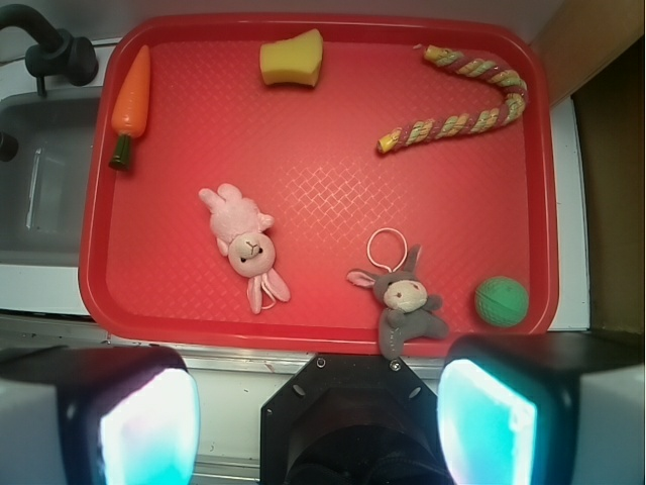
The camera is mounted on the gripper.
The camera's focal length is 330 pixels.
Q: Find the tray and give the pixel. Not visible? Then just say 'n/a'.
A: x=333, y=172
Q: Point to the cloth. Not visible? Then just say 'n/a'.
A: n/a
